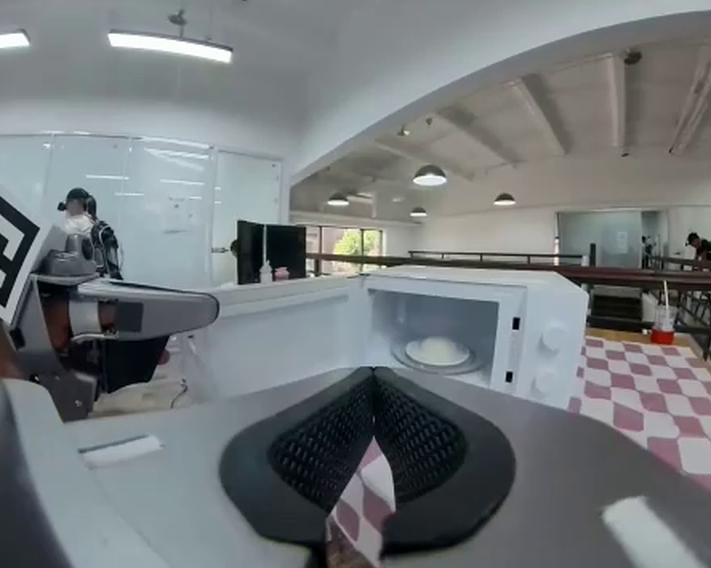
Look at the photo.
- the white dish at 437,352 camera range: 0.55 metres.
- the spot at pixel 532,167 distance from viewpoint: 3.97 metres.
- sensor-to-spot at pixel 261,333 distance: 0.39 metres.
